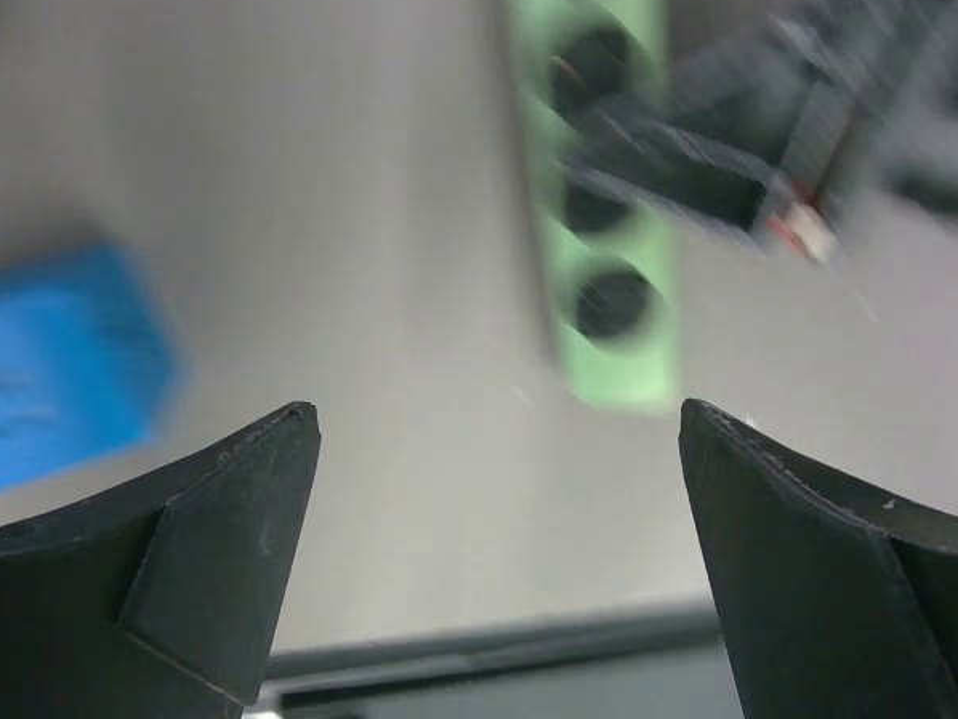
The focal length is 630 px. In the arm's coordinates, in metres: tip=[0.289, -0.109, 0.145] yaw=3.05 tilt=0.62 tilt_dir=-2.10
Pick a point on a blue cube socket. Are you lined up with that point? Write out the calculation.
Blue cube socket: at (72, 362)
Where the gripper would land if it went straight down: (411, 289)
Error right in the image ≈ -0.113 m
Error up in the image ≈ 0.000 m
Image right, in the arm's axes = (cos(yaw), sin(yaw)) = (cos(3.05), sin(3.05)) = (-0.996, 0.091)
Image up, in the arm's axes = (-sin(yaw), cos(yaw)) = (-0.091, -0.996)
Move = error right × image right + error up × image up = -0.113 × (-0.996, 0.091) + 0.000 × (-0.091, -0.996) = (0.113, -0.010) m
New position = tip + move = (0.289, -0.109) + (0.113, -0.010) = (0.402, -0.119) m
Length of the move = √(0.113² + (-0.010)²) = 0.113 m
Lined up (within 0.02 m)? 0.113 ≥ 0.02, so no
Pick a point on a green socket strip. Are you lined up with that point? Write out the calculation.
Green socket strip: at (585, 10)
Where the gripper would land if it went straight down: (411, 289)
Error right in the image ≈ 0.068 m
Error up in the image ≈ 0.108 m
Image right, in the arm's axes = (cos(yaw), sin(yaw)) = (cos(3.05), sin(3.05)) = (-0.996, 0.091)
Image up, in the arm's axes = (-sin(yaw), cos(yaw)) = (-0.091, -0.996)
Move = error right × image right + error up × image up = 0.068 × (-0.996, 0.091) + 0.108 × (-0.091, -0.996) = (-0.078, -0.101) m
New position = tip + move = (0.289, -0.109) + (-0.078, -0.101) = (0.211, -0.210) m
Length of the move = √((-0.078)² + (-0.101)²) = 0.128 m
Lined up (within 0.02 m)? 0.128 ≥ 0.02, so no
